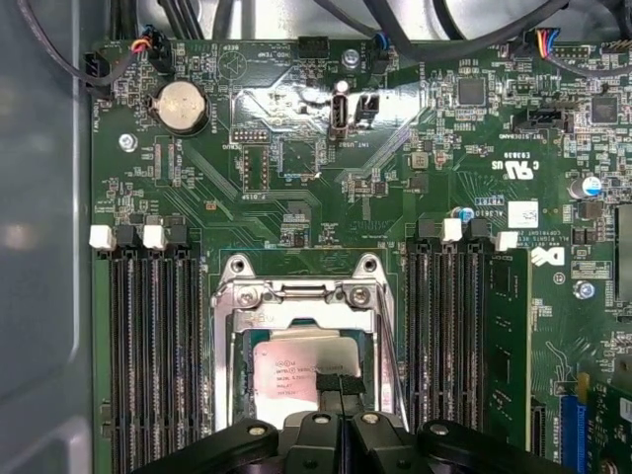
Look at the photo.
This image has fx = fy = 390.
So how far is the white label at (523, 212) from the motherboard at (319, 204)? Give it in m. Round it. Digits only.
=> 0.09
